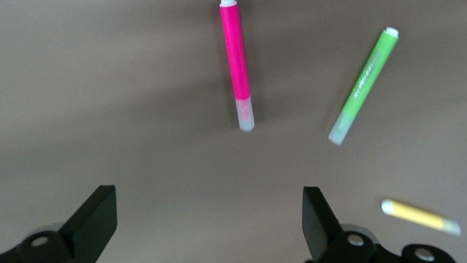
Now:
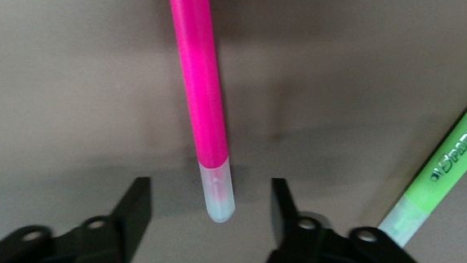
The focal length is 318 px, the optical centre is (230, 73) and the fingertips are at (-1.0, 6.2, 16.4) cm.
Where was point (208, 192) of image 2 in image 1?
[240, 114]
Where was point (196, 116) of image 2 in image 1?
[234, 71]
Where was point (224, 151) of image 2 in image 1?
[248, 90]
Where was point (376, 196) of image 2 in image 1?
[328, 111]
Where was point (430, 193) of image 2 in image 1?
[355, 106]
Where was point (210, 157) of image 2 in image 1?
[241, 93]
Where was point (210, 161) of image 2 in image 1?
[241, 95]
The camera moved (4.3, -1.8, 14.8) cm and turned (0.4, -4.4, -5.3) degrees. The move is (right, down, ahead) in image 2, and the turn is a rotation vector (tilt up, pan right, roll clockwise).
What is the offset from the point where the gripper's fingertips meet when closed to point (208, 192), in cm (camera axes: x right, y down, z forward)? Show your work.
Match in image 1: (240, 114)
Lens distortion: small
Without the rotation = (240, 114) rotated by (-0.4, 4.4, 5.3) degrees = (261, 118)
Disparity in y = 118 - 192 = -74 px
Pixels from centre = 118 - 73 = 45 px
Depth = (focal length * move down - pixels from centre * move ahead) / disparity = (318 * (-1.8) - 45 * 14.8) / (-74) = (-572.4 - 666) / (-74) = -1238.4 / (-74) = 16.7 cm
Right of the camera = (x - centre x) * depth / focal length = (208 - 230) * 16.7 / 318 = -1.2 cm
Down from the camera = (y - centre y) * depth / focal length = (192 - 73) * 16.7 / 318 = 6.2 cm
From the fingertips = (right, down, depth) - fingertips = (-1.2, 6.2, 16.7) - (-1.0, 6.2, 16.4) = (-0.2, 0.0, 0.3) cm
Between the fingers? yes
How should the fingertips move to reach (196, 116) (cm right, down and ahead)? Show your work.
Match in image 1: (234, 71)
Lens distortion: small
Without the rotation = (234, 71) rotated by (-0.4, 4.4, 5.3) degrees = (259, 75)
Disparity in x = 259 - 196 = 63 px
Pixels from centre = 259 - 230 = 29 px
Depth = (focal length * move right - pixels from centre * move ahead) / disparity = (318 * 4.3 - 29 * 14.8) / 63 = (1367.4 - 429.2) / 63 = 938.2 / 63 = 14.9 cm
Right of the camera = (x - centre x) * depth / focal length = (196 - 230) * 14.9 / 318 = -1.6 cm
Down from the camera = (y - centre y) * depth / focal length = (116 - 73) * 14.9 / 318 = 2.0 cm
From the fingertips = (right, down, depth) - fingertips = (-1.6, 2.0, 14.9) - (-1.0, 6.2, 16.4) = (-0.6, -4.2, -1.5) cm
Between the fingers? no
